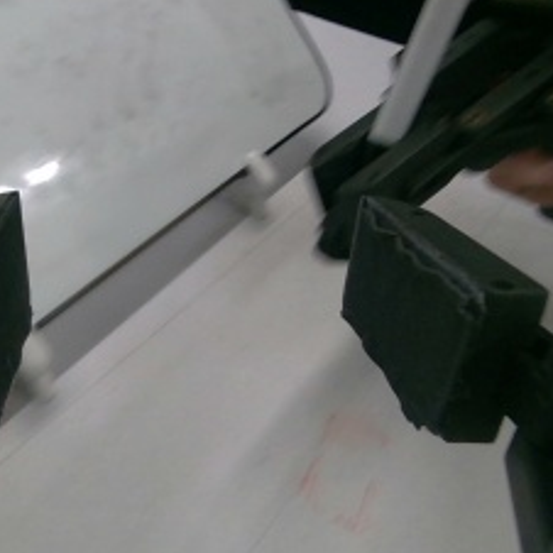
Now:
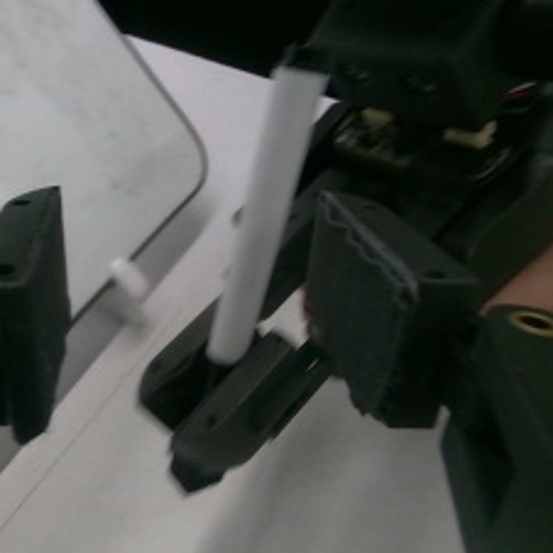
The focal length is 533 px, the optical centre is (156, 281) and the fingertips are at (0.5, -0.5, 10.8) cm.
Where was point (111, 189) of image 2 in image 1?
[251, 96]
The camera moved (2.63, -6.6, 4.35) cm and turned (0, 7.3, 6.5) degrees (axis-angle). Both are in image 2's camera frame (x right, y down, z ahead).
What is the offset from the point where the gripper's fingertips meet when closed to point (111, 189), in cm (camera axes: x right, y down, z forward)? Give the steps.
In image 1: (251, 96)
Lens distortion: small
Corrected for the turn = (251, 96) rotated by (0, -7.3, -6.5) degrees = (161, 93)
Shift in y = 93 - 189 = -96 px
Pixels from centre = 93 - 281 = -188 px
Depth = (focal length · move down - pixels from centre · move ahead) / shift = (533 · (-6.6) - (-188) · 4.35) / (-96) = (-3517.8 - (-817.8)) / (-96) = -2700 / (-96) = 28.1 cm
Right of the camera = (x - centre x) · depth / focal length = (111 - 156) · 28.1 / 533 = -2.4 cm
Down from the camera = (y - centre y) · depth / focal length = (189 - 281) · 28.1 / 533 = -4.9 cm
From the fingertips = (right, down, depth) - fingertips = (-2.4, -4.9, 28.1) - (0.5, -0.5, 10.8) = (-2.9, -4.4, 17.3) cm
Between the fingers? no
